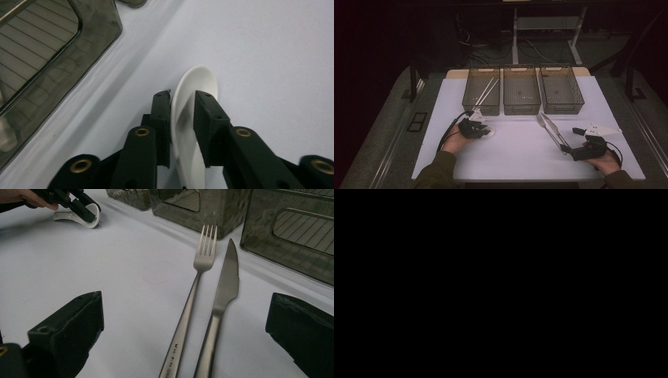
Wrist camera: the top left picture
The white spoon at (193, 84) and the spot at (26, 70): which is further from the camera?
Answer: The spot at (26, 70).
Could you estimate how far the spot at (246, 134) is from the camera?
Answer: 0.067 m.
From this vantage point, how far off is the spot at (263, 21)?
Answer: 0.152 m.
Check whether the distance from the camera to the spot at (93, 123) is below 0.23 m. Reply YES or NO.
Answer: YES.
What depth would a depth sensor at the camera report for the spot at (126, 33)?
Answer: 0.150 m.
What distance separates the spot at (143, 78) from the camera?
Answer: 0.134 m.
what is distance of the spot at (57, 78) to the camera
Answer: 0.111 m.
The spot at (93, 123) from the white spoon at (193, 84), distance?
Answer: 0.075 m.
